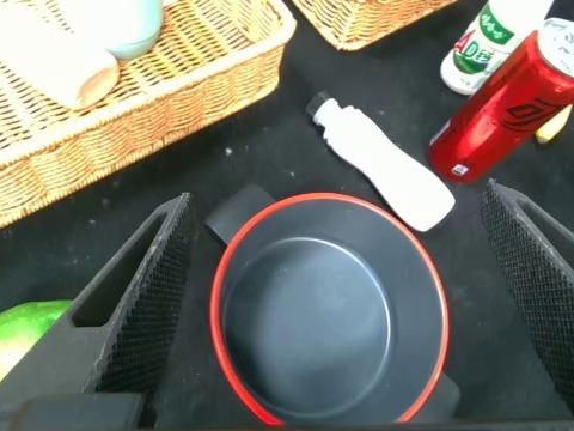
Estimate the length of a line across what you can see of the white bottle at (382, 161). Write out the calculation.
Actual span ≈ 14.9 cm
Edge pixels: (317, 95), (440, 219)
Span in the image = √((440 − 317)² + (219 − 95)²) = 175 px
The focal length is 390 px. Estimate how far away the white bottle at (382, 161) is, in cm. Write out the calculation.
Depth = focal length × actual span ÷ span in the image = 390 × 14.9 ÷ 175 = 33.2 cm
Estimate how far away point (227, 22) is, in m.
0.37
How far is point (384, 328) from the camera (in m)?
0.30
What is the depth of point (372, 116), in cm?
38.0
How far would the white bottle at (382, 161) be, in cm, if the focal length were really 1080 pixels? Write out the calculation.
Depth = focal length × actual span ÷ span in the image = 1080 × 14.9 ÷ 175 = 92.0 cm
